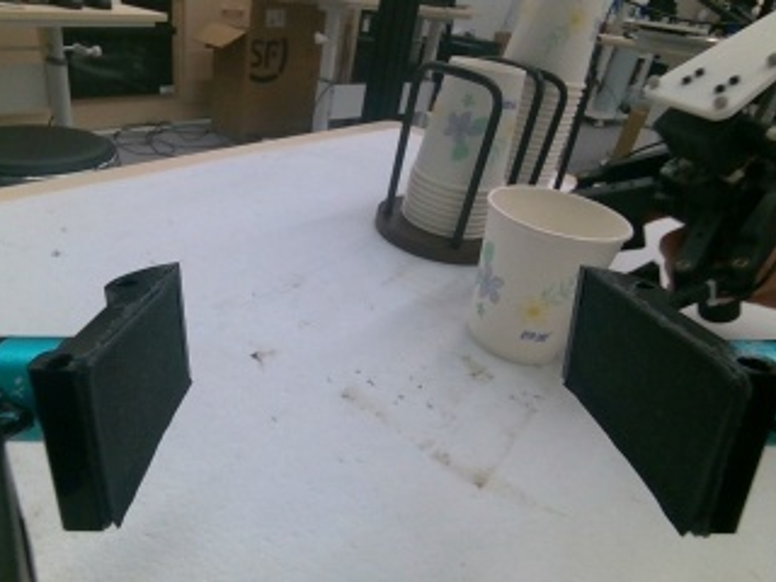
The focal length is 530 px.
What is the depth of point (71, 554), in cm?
17.0
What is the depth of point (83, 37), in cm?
234.8
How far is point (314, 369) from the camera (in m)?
0.264
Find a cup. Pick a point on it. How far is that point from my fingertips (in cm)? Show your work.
Where the fingertips would meet: at (374, 325), depth ≈ 11.4 cm
Cup: at (554, 234), depth ≈ 24.2 cm
Forward = object depth − fingertip depth = 24.2 − 11.4 = 12.8 cm
Right of the fingertips ≈ 9.4 cm
Down from the fingertips ≈ -3.4 cm
Total distance = √(forward² + right² + down²) = √(12.8² + 9.4² + (-3.4)²) = 16.2 cm
